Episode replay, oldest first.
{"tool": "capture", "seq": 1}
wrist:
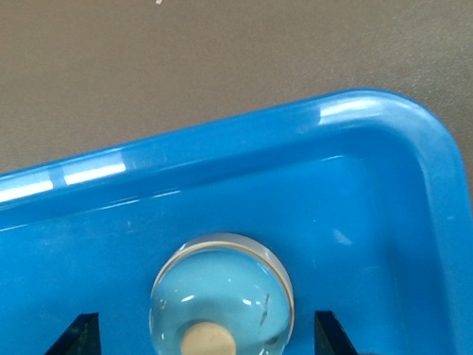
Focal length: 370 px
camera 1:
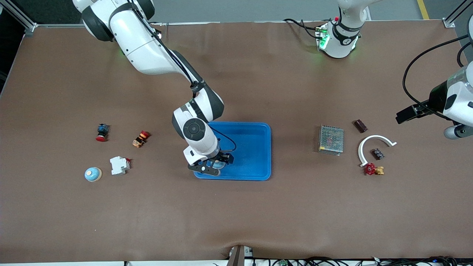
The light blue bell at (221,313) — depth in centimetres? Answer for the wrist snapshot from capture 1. Looks like 13.4cm.
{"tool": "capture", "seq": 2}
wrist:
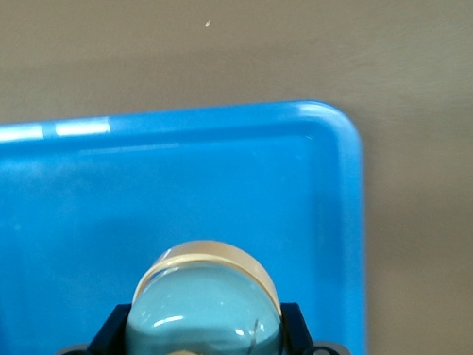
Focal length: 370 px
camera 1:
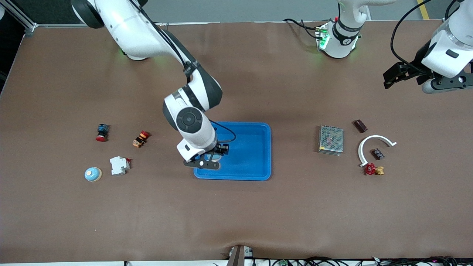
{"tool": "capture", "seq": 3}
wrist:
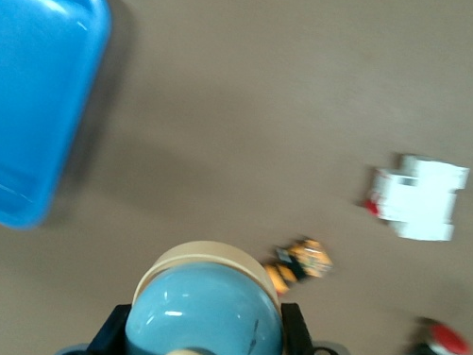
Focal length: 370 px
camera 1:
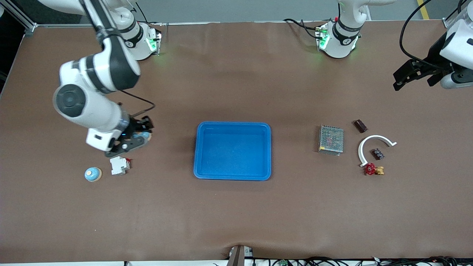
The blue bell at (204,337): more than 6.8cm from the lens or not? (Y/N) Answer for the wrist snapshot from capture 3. Y
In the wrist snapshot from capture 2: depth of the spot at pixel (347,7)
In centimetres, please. 26.1cm.
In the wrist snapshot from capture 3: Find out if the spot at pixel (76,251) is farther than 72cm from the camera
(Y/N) N
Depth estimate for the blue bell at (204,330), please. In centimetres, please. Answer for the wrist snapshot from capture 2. Approximately 11.7cm.
